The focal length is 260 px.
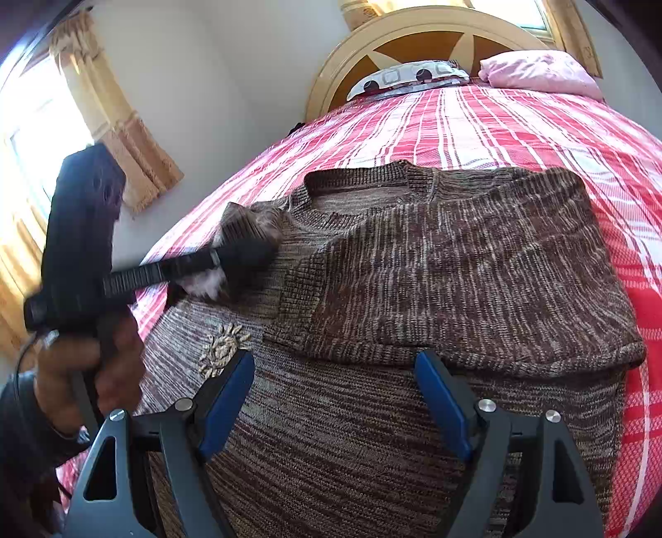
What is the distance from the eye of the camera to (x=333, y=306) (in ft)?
0.54

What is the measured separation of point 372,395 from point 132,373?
6.08 inches

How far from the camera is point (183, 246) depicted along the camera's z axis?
1.491 ft

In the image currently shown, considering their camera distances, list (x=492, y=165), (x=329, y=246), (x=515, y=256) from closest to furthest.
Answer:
(x=515, y=256), (x=329, y=246), (x=492, y=165)

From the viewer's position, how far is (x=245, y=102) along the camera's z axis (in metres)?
1.66

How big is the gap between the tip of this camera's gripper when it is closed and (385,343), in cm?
2.6

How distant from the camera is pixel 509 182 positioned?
157mm

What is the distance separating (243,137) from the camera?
5.606ft

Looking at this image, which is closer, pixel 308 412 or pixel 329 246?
pixel 308 412

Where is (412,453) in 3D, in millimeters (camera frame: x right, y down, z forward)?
(33, 71, 86)

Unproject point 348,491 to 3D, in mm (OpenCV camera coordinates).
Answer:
(7, 89, 82)

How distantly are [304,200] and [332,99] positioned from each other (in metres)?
1.60

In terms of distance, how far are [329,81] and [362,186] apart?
1614 mm

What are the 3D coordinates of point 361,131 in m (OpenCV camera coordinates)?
(0.070, -0.383, 0.553)

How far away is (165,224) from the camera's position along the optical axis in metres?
1.27

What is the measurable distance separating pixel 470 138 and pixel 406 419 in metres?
0.38

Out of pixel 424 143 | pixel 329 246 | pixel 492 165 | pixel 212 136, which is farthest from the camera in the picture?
pixel 212 136

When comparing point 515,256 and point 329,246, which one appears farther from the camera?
point 329,246

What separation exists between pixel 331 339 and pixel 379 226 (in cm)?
9.5

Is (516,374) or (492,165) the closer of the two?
(516,374)

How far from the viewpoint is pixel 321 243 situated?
0.751 feet

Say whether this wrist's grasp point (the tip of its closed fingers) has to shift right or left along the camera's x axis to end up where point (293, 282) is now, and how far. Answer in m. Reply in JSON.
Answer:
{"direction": "left", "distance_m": 0.030}

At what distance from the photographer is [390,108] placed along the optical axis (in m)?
0.69

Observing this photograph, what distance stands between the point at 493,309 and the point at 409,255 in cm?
7.0

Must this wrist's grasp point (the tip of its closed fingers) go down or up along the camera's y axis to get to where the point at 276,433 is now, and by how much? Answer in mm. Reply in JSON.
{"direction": "down", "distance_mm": 42}

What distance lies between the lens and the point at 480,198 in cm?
17.2

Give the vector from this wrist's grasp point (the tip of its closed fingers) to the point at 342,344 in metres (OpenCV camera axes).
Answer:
(0.004, -0.003, 0.007)
